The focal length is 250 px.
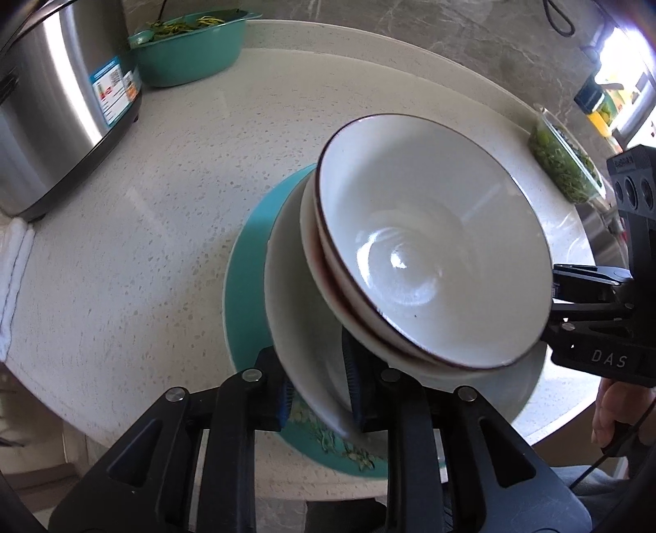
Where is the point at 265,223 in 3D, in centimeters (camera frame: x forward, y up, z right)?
(14.4, 2.7, -3.1)

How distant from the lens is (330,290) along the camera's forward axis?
8.0 cm

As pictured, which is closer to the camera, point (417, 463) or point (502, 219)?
point (417, 463)

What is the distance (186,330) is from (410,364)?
0.497 ft

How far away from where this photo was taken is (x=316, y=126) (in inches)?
10.31

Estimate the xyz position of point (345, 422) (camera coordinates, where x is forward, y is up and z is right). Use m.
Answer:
(0.077, -0.053, 0.009)

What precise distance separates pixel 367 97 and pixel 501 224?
0.30 metres

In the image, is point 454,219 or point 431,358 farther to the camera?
point 454,219

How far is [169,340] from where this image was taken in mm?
155

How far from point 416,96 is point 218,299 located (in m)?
0.43

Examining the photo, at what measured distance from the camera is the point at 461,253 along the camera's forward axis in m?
0.13

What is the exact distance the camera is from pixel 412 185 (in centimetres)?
13.5

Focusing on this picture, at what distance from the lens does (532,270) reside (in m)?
0.09

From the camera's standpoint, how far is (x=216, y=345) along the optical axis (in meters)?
0.16

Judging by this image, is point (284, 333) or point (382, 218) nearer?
point (284, 333)

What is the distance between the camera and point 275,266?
9.4 centimetres

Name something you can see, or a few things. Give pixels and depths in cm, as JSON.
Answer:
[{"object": "white dish", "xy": [287, 287], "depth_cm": 9.5}, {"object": "teal plate", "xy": [246, 287], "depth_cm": 12.7}]

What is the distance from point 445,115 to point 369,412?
0.45m
